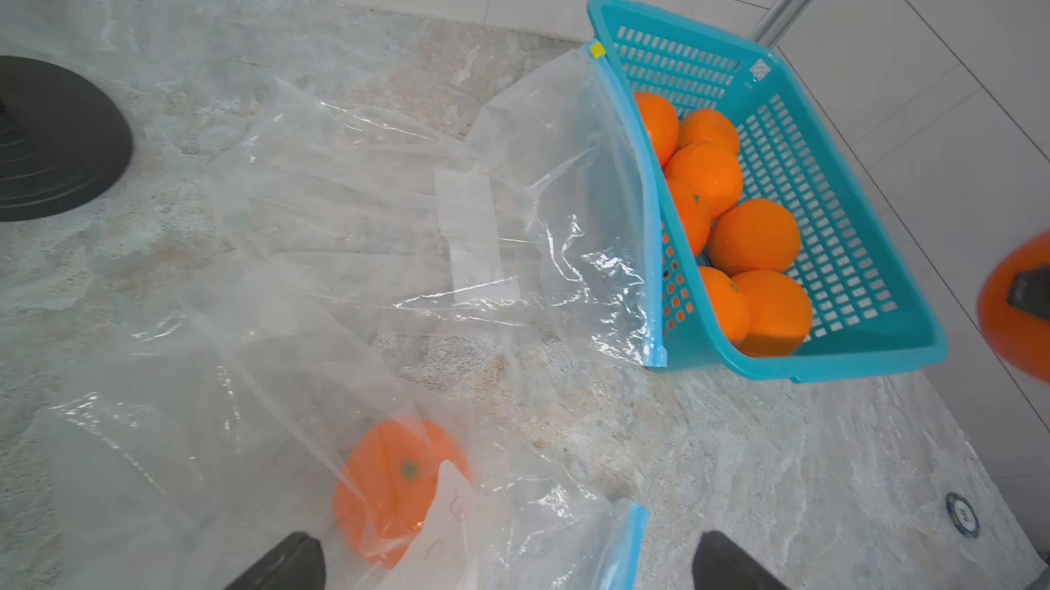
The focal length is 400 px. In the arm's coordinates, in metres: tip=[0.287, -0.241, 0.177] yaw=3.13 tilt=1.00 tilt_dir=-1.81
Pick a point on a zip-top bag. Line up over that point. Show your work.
Zip-top bag: pixel (142, 438)
Going straight down, the gripper lands at: (421, 537)
Gap right in the image ≈ -0.153 m
Gap up in the image ≈ 0.044 m
Image right, in the arm's axes = (cos(yaw), sin(yaw)) = (cos(3.13), sin(3.13)) = (-1.000, 0.012)
Image up, in the arm's axes = (-sin(yaw), cos(yaw)) = (-0.012, -1.000)
Move = gap right × image right + gap up × image up = -0.153 × (-1.000, 0.012) + 0.044 × (-0.012, -1.000) = (0.152, -0.046) m
Target = tip + move = (0.287, -0.241) + (0.152, -0.046) = (0.439, -0.287) m
Length of the move = √(0.152² + (-0.046)²) = 0.159 m
Lined up to begin with (within 0.02 m)? 0.159 ≥ 0.02, so no
